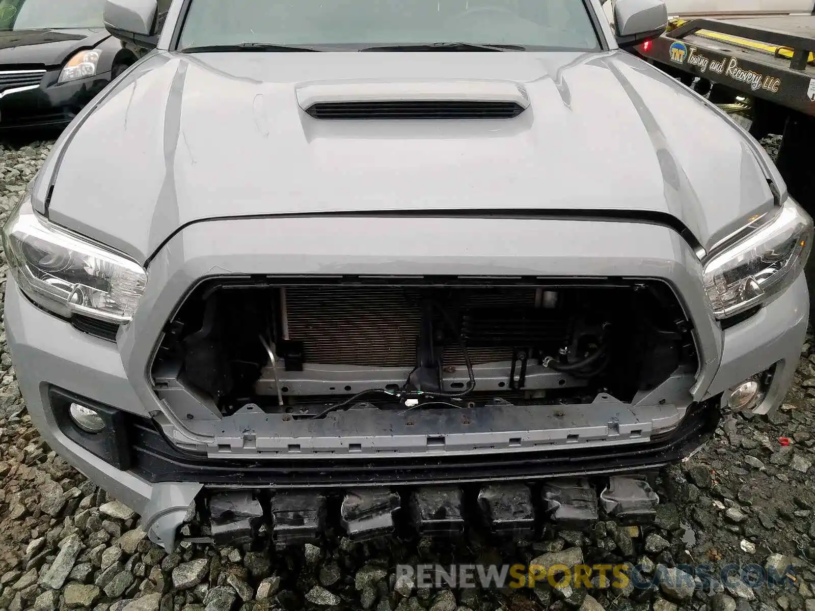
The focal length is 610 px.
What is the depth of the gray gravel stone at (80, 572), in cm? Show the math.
Endpoints: (70, 572), (92, 572)
Real size ~ 6.9 cm
Size in the image = 92 - 70 = 22 px
Distance = focal length * real size / size in the image = 610 * 6.9 / 22 = 191.3 cm
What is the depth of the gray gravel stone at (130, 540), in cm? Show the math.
Endpoints: (121, 549), (143, 530)
Real size ~ 9.6 cm
Size in the image = sqrt((143 - 121)**2 + (549 - 530)**2) = 29 px
Distance = focal length * real size / size in the image = 610 * 9.6 / 29 = 201.9 cm
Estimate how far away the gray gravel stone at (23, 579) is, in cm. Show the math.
Endpoints: (12, 587), (37, 573)
Real size ~ 9.0 cm
Size in the image = sqrt((37 - 12)**2 + (587 - 573)**2) = 29 px
Distance = focal length * real size / size in the image = 610 * 9.0 / 29 = 189.3 cm
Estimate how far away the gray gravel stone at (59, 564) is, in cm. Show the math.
Endpoints: (76, 534), (48, 589)
Real size ~ 19.9 cm
Size in the image = sqrt((76 - 48)**2 + (589 - 534)**2) = 62 px
Distance = focal length * real size / size in the image = 610 * 19.9 / 62 = 195.8 cm
